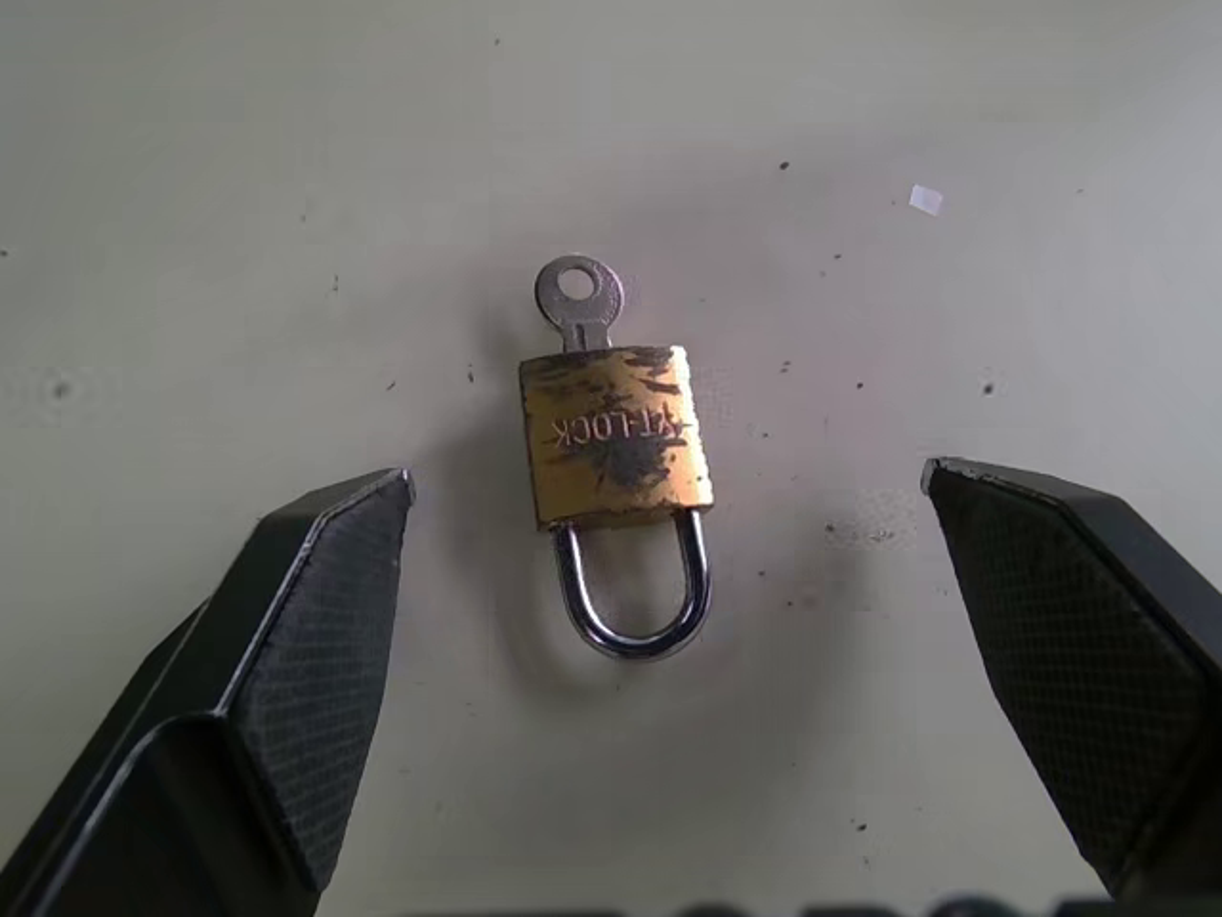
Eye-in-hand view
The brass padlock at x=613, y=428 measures 2.3 cm across.
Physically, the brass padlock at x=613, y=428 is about 6.0 cm in length.
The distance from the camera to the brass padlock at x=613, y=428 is 10.2 cm.
